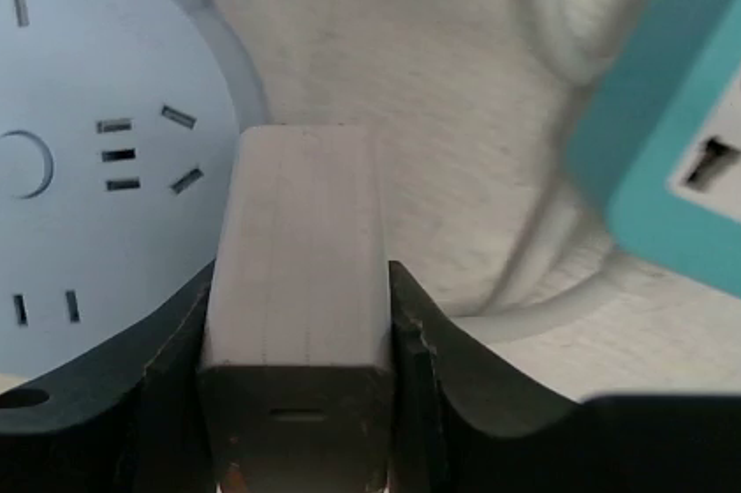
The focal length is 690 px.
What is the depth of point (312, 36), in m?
0.167
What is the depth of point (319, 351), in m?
0.099
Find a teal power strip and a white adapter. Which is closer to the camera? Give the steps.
Teal power strip: at (734, 141), depth ≈ 12.1 cm
White adapter: at (296, 374), depth ≈ 9.8 cm
Comparison: 9.8 < 12.1
Answer: white adapter
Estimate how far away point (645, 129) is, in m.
0.122
